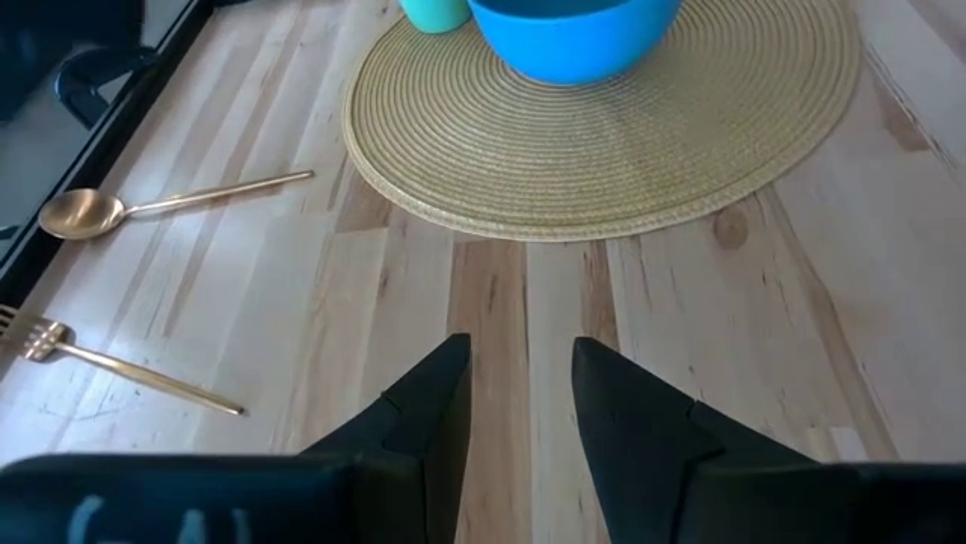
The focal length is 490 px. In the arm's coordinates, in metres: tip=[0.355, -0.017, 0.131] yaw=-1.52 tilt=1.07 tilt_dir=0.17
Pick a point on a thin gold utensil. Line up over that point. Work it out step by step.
Thin gold utensil: pixel (85, 212)
Spot straight below the gripper: (573, 514)
Offset right in the picture ~ -0.345 m
Offset up in the picture ~ 0.224 m
Picture right, in the arm's axes = (cos(yaw), sin(yaw)) = (cos(-1.52), sin(-1.52)) = (0.051, -0.999)
Picture up, in the arm's axes = (-sin(yaw), cos(yaw)) = (0.999, 0.051)
Move = offset right * picture right + offset up * picture up = -0.345 * (0.051, -0.999) + 0.224 * (0.999, 0.051) = (0.206, 0.356) m
Goal = tip + move = (0.355, -0.017) + (0.206, 0.356) = (0.561, 0.339) m
Distance to move = sqrt(0.206**2 + 0.356**2) = 0.411 m
Lined up before the move (within 0.02 m)? 0.411 >= 0.02, so no
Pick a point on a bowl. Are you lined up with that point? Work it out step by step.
Bowl: pixel (568, 43)
Spot straight below the gripper: (573, 514)
Offset right in the picture ~ 0.031 m
Offset up in the picture ~ 0.247 m
Picture right, in the arm's axes = (cos(yaw), sin(yaw)) = (cos(-1.52), sin(-1.52)) = (0.051, -0.999)
Picture up, in the arm's axes = (-sin(yaw), cos(yaw)) = (0.999, 0.051)
Move = offset right * picture right + offset up * picture up = 0.031 * (0.051, -0.999) + 0.247 * (0.999, 0.051) = (0.248, -0.018) m
Goal = tip + move = (0.355, -0.017) + (0.248, -0.018) = (0.603, -0.035) m
Distance to move = sqrt(0.248**2 + (-0.018)**2) = 0.249 m
Lined up (within 0.02 m)? 0.249 >= 0.02, so no
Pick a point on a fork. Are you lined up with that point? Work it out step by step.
Fork: pixel (32, 333)
Spot straight below the gripper: (573, 514)
Offset right in the picture ~ -0.350 m
Offset up in the picture ~ 0.129 m
Picture right, in the arm's axes = (cos(yaw), sin(yaw)) = (cos(-1.52), sin(-1.52)) = (0.051, -0.999)
Picture up, in the arm's axes = (-sin(yaw), cos(yaw)) = (0.999, 0.051)
Move = offset right * picture right + offset up * picture up = -0.350 * (0.051, -0.999) + 0.129 * (0.999, 0.051) = (0.111, 0.356) m
Goal = tip + move = (0.355, -0.017) + (0.111, 0.356) = (0.466, 0.339) m
Distance to move = sqrt(0.111**2 + 0.356**2) = 0.373 m
Lined up (within 0.02 m)? 0.373 >= 0.02, so no
